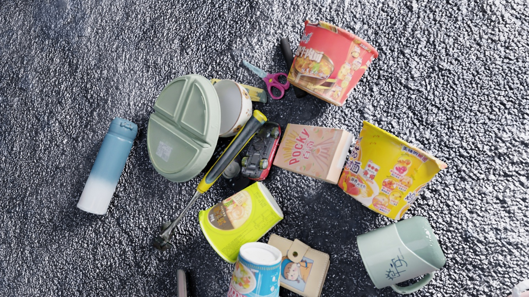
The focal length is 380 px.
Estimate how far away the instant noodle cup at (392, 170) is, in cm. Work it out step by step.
Edge pixels: (362, 121), (447, 166)
Real span across the view ~ 14.7 cm
Span in the image = sqrt((447 - 362)**2 + (166 - 121)**2) = 96 px
Depth = focal length * real span / span in the image = 380 * 14.7 / 96 = 58.2 cm
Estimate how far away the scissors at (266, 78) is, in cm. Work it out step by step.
Edge pixels: (244, 60), (277, 99)
Real span across the view ~ 10.4 cm
Span in the image = sqrt((277 - 244)**2 + (99 - 60)**2) = 51 px
Depth = focal length * real span / span in the image = 380 * 10.4 / 51 = 77.5 cm
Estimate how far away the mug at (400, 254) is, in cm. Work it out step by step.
Edge pixels: (366, 270), (439, 244)
Real span across the view ~ 11.7 cm
Span in the image = sqrt((439 - 366)**2 + (270 - 244)**2) = 77 px
Depth = focal length * real span / span in the image = 380 * 11.7 / 77 = 57.7 cm
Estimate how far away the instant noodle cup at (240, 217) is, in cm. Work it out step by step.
Edge pixels: (208, 242), (274, 199)
Real span across the view ~ 14.1 cm
Span in the image = sqrt((274 - 208)**2 + (242 - 199)**2) = 79 px
Depth = focal length * real span / span in the image = 380 * 14.1 / 79 = 67.8 cm
